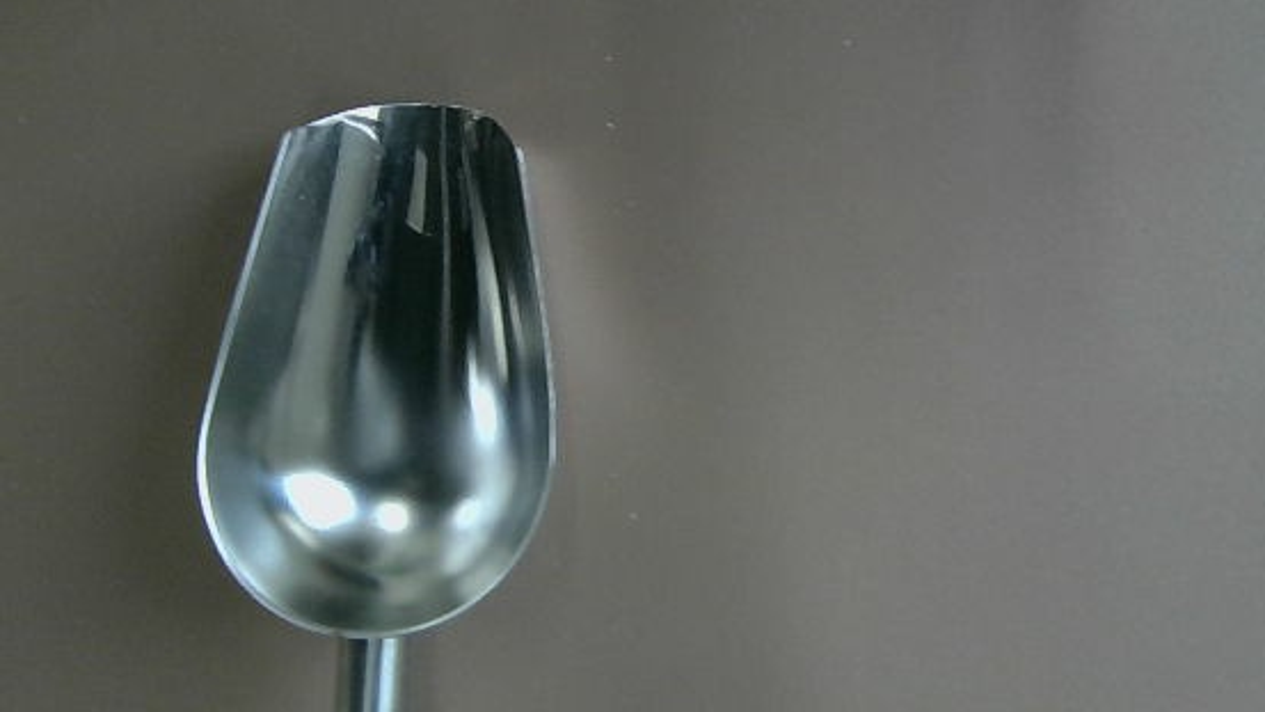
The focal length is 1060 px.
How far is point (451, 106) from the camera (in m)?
0.30
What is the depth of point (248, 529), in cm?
29.8
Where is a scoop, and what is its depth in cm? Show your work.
Pixel: (378, 399)
Opposite edges: (206, 400), (549, 481)
Apparent span = sqrt((549 - 206)**2 + (481 - 400)**2) = 352 px
True span ~ 10.0 cm
Depth = focal length * true span / apparent span = 1060 * 10.0 / 352 = 30.1 cm
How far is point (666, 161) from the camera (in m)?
0.32
